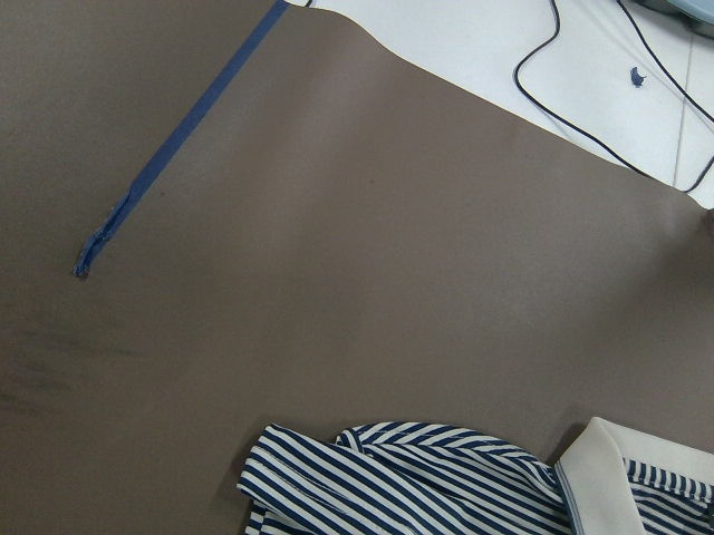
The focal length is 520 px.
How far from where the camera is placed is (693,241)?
0.386 m

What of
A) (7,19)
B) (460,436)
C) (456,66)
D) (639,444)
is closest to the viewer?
(460,436)

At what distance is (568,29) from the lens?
24.81 inches

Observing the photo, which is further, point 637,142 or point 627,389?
point 637,142

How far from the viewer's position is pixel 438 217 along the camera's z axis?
1.133ft

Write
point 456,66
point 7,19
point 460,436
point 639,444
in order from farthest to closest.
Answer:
point 456,66 > point 7,19 > point 639,444 > point 460,436

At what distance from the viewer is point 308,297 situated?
0.301 metres

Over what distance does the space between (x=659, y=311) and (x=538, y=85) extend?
32.4 cm

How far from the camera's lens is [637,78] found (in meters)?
0.615

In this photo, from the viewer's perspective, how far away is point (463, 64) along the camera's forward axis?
564 mm

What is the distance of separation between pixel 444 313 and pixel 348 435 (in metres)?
0.095

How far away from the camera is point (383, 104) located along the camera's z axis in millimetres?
375

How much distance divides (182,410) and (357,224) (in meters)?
0.149

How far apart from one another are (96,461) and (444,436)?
0.573 ft

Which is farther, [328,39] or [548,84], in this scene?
[548,84]

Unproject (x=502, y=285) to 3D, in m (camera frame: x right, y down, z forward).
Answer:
(0.093, 0.010, 0.334)

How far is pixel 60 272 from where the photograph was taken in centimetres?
27.5

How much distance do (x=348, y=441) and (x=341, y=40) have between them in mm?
289

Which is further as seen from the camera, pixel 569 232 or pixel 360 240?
pixel 569 232

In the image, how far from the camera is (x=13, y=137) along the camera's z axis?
301 millimetres

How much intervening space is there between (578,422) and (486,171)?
0.178 m

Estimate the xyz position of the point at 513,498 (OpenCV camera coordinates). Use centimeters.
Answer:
(8.4, 12.2, 27.7)

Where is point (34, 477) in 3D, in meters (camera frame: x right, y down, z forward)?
(-0.148, 0.095, 0.235)
